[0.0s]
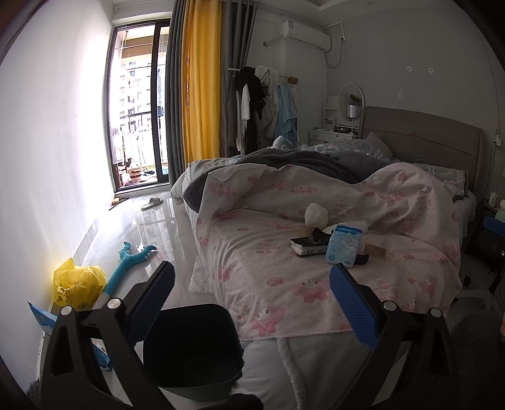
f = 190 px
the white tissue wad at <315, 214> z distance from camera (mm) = 455
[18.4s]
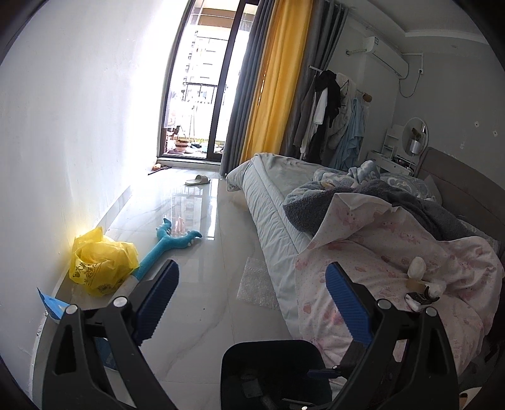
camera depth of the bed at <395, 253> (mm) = 407
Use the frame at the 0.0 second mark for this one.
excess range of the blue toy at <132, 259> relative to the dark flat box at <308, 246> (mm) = 587
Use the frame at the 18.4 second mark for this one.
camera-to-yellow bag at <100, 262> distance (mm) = 561
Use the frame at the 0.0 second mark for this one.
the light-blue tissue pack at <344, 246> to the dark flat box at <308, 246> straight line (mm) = 72
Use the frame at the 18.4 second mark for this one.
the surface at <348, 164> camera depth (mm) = 2060
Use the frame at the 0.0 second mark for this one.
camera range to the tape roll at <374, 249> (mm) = 318
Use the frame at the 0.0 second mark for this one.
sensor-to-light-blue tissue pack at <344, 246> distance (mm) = 326
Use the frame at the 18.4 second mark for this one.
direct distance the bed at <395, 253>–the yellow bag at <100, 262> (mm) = 983
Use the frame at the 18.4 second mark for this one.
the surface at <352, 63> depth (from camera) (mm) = 1708
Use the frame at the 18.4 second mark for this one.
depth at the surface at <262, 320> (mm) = 679
